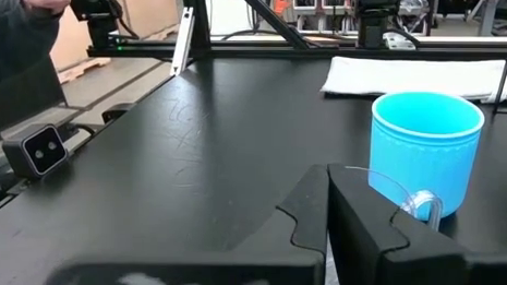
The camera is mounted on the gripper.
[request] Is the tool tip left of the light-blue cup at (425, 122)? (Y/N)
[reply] Y
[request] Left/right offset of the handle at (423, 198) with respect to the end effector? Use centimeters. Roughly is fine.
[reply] 7 centimeters right
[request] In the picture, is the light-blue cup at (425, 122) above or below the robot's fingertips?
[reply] above
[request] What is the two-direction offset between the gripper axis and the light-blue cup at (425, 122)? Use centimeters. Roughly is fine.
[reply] 12 centimeters right, 6 centimeters down
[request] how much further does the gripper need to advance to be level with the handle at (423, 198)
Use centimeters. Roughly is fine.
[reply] 9 centimeters
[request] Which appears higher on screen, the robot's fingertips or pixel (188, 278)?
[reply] the robot's fingertips
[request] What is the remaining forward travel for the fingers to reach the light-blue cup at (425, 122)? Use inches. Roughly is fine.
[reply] 8 inches
